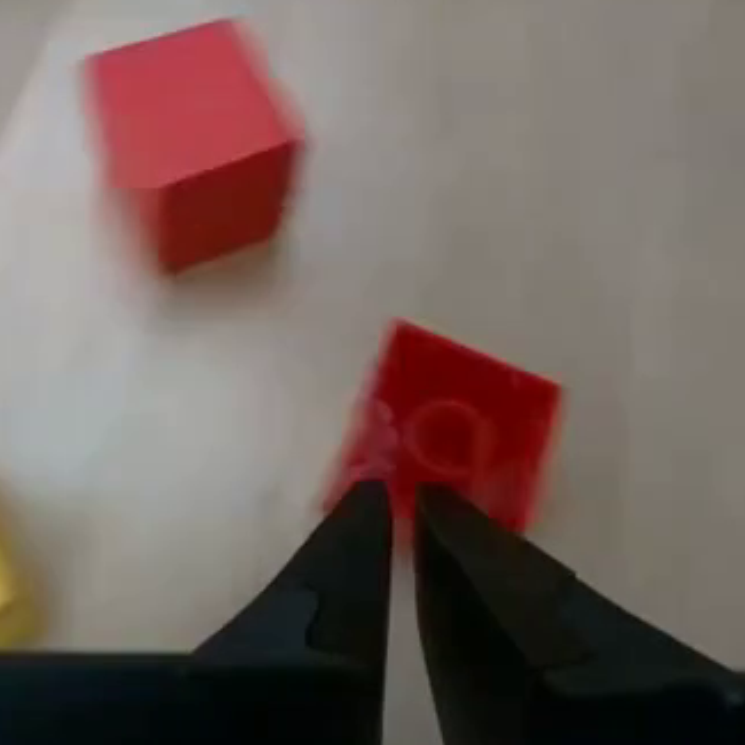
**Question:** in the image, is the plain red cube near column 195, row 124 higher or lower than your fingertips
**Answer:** higher

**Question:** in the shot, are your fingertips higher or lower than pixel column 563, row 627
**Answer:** higher

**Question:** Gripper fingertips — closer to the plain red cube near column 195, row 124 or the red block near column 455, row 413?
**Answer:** red block

